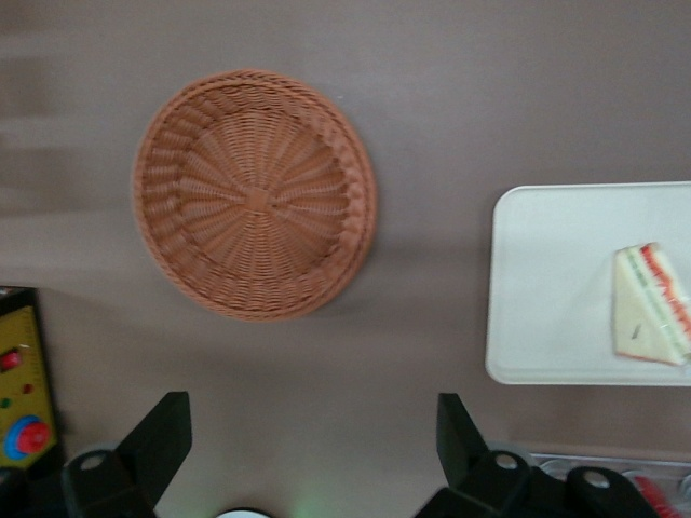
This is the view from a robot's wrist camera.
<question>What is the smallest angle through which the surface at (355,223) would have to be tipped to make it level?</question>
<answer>Approx. 57 deg</answer>
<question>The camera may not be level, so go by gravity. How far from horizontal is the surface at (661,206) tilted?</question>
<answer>Approx. 0 deg</answer>
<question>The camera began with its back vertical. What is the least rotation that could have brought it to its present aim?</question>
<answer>Approx. 75 deg</answer>
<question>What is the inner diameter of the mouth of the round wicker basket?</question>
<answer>Approx. 27.5 cm</answer>
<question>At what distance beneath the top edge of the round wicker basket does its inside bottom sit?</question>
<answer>Approx. 4.4 cm</answer>
